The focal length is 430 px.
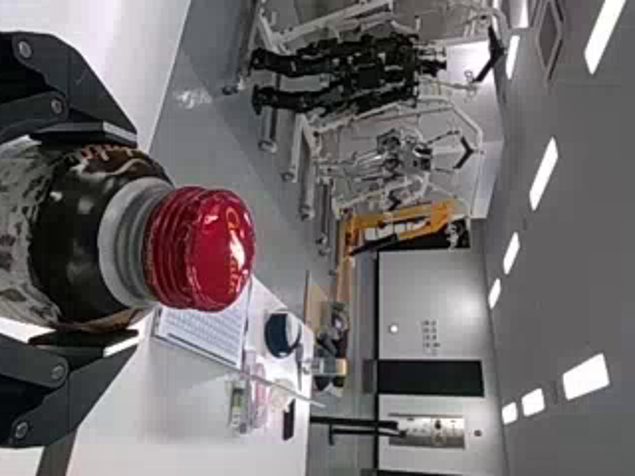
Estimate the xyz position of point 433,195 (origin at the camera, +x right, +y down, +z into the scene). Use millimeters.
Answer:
(1504, -553, 5590)

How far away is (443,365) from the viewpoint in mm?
7699

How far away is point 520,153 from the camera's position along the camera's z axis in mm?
5675

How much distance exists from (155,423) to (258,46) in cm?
287.5

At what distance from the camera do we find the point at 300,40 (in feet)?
11.223

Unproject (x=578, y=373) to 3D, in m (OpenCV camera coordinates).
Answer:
(2.437, 1.273, 4.001)

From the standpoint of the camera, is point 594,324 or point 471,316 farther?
point 471,316

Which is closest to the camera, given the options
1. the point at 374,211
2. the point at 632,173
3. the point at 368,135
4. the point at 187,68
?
the point at 187,68

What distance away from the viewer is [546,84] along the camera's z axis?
4.777m

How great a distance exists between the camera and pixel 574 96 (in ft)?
13.446

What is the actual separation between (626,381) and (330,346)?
2.672 meters

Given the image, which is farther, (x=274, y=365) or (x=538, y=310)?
(x=538, y=310)

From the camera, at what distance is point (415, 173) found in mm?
3817

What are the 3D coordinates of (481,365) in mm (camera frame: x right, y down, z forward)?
(2869, 2250, 7540)

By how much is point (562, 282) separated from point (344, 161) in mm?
2558

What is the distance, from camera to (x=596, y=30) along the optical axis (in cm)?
347.8

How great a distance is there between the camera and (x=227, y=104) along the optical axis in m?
2.692

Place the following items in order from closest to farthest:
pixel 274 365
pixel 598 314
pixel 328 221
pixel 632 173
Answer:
pixel 274 365 < pixel 632 173 < pixel 598 314 < pixel 328 221

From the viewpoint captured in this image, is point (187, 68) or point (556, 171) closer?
point (187, 68)

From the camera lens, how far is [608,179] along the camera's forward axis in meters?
3.493

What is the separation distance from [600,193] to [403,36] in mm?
2258

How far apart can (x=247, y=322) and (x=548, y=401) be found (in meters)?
4.857

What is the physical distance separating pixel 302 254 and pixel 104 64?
11.708 ft
